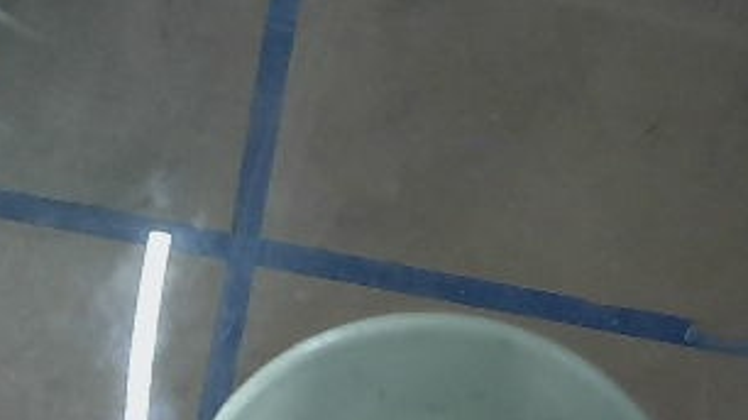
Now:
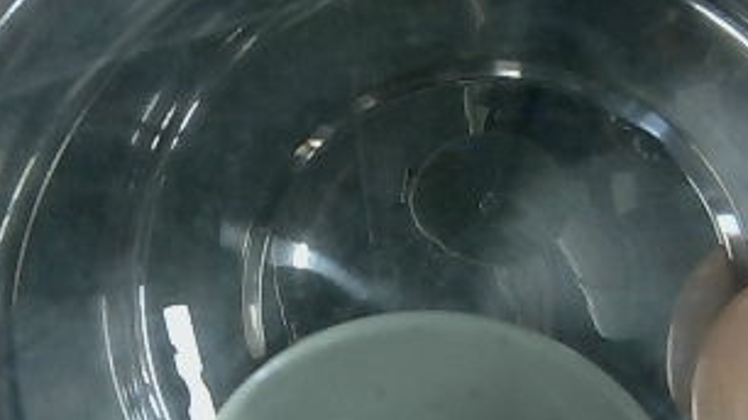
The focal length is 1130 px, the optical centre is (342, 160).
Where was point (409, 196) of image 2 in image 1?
out of view
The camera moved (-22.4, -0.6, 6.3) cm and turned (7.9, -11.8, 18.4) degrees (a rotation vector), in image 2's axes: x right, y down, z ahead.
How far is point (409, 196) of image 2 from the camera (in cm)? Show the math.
Same point in image 1: out of view, so can't triangulate
Depth: about 28.5 cm
